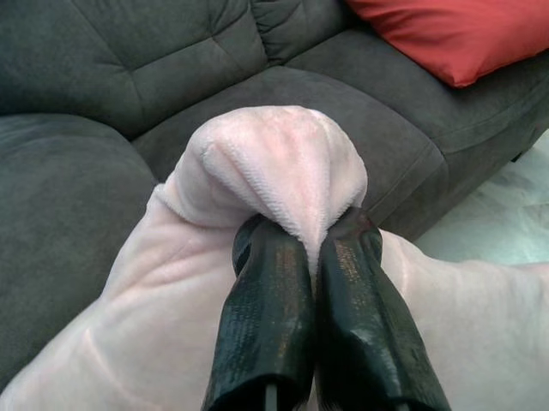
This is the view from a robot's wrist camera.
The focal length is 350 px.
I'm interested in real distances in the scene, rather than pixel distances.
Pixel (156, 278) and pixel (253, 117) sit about 7.5cm from each other.
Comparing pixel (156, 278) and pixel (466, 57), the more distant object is pixel (466, 57).
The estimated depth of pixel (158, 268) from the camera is 13.2cm.
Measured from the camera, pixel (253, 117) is 9.3cm away.
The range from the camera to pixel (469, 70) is 67.3cm.
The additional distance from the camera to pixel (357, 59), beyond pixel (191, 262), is 71.6cm.
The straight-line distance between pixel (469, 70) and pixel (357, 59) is 26.4cm.
